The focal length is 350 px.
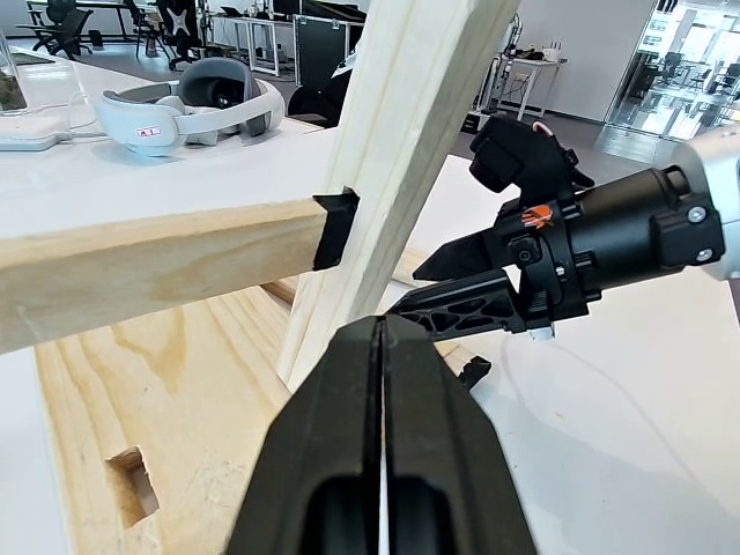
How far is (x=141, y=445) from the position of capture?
16.5cm

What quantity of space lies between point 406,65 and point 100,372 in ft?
0.698

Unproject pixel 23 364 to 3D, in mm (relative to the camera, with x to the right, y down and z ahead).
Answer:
(-225, 39, 221)

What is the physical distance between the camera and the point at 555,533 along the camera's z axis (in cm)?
17.4

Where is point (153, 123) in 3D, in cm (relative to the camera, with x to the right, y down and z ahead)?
(-30.9, -24.7, 48.3)

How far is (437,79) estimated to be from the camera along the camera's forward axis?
0.098 metres

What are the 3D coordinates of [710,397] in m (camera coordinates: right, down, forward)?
(0.243, 0.069, 0.254)

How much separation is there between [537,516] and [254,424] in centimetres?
15.1

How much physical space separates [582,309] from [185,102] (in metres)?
0.740

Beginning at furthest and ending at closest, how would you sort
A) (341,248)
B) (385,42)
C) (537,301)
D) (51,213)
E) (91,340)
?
(51,213) > (91,340) > (537,301) > (341,248) > (385,42)

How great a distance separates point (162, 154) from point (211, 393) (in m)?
0.488

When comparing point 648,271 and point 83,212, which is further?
point 83,212

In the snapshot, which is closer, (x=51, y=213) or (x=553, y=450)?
(x=553, y=450)

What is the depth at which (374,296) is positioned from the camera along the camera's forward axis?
148 millimetres

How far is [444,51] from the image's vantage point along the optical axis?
9.5 centimetres

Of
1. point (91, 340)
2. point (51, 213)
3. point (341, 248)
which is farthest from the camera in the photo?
point (51, 213)

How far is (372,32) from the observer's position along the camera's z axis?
4.16 inches

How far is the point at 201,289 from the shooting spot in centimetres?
10.6

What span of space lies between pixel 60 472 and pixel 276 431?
0.532 ft

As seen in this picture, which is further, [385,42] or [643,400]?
[643,400]

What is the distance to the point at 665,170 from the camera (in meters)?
0.151

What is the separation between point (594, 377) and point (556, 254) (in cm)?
15.0

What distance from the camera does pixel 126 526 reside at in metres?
0.143
